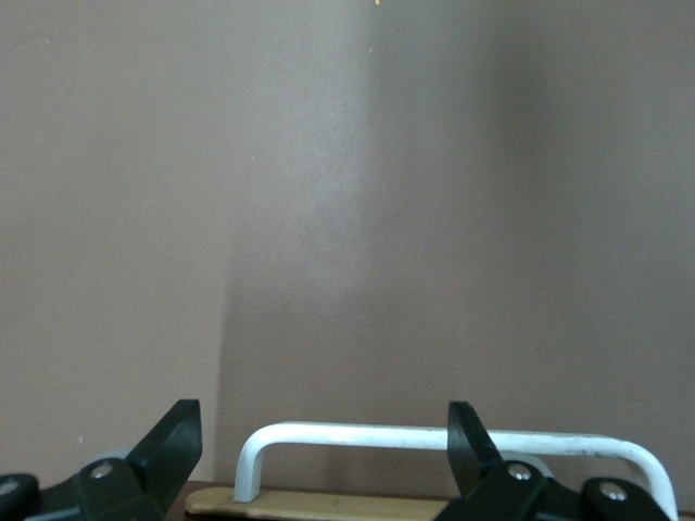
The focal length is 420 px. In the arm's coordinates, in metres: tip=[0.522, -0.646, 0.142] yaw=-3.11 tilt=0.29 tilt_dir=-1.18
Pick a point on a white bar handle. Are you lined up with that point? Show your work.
White bar handle: at (382, 436)
Where the gripper would land: (330, 417)
Gap right in the picture ≈ 0.022 m
Gap up in the picture ≈ -0.010 m
Picture right, in the arm's axes = (cos(yaw), sin(yaw)) = (cos(-3.11), sin(-3.11)) = (-1.000, -0.032)
Picture up, in the arm's axes = (-sin(yaw), cos(yaw)) = (0.032, -1.000)
Move = gap right × picture right + gap up × picture up = 0.022 × (-1.000, -0.032) + (-0.010) × (0.032, -1.000) = (-0.022, 0.009) m
Target = tip + move = (0.522, -0.646) + (-0.022, 0.009) = (0.500, -0.637) m
Length of the move = √((-0.022)² + 0.009²) = 0.024 m
Lined up (within 0.02 m)? 0.024 ≥ 0.02, so no
